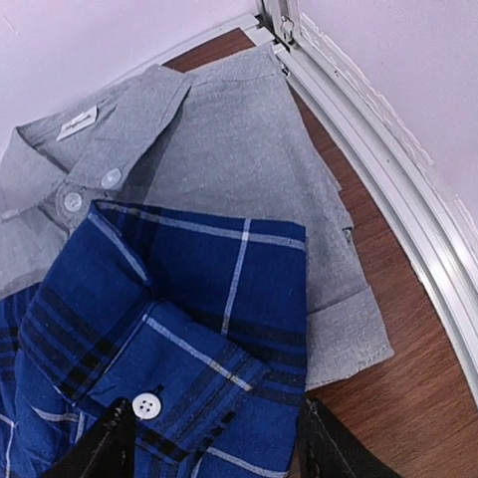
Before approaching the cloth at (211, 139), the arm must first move 0.2 centimeters to the left and 6.2 centimeters up.
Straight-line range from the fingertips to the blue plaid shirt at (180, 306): 6.9 centimeters.
